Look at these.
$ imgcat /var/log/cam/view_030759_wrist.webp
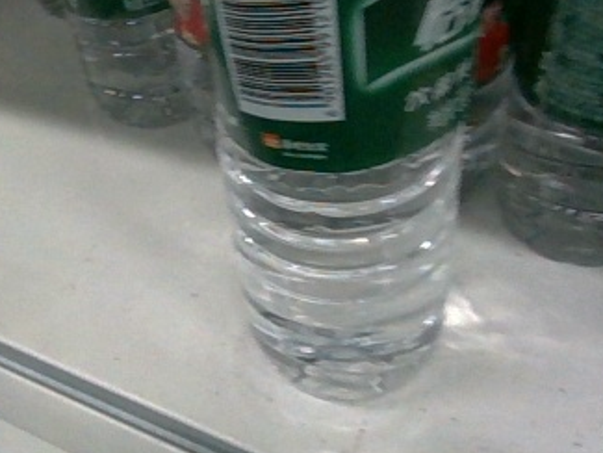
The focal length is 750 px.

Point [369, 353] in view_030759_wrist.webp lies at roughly twenty-two centimetres from the camera.
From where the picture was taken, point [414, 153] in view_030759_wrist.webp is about sixteen centimetres away.
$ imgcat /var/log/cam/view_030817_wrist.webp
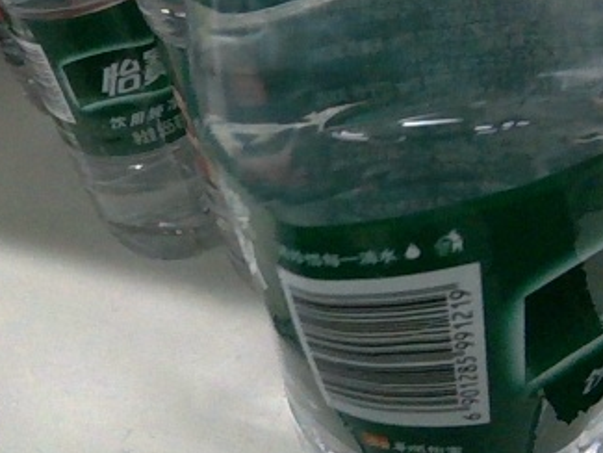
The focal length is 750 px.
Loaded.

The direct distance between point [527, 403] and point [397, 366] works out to two centimetres.
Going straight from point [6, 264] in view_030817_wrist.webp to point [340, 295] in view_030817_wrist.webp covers twenty-six centimetres.
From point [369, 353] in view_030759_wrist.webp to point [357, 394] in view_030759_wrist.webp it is three centimetres.
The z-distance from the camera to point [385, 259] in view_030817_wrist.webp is seven centimetres.
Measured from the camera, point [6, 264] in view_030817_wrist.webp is thirty-one centimetres away.
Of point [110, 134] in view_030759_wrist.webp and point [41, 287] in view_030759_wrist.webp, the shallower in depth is point [41, 287] in view_030759_wrist.webp.
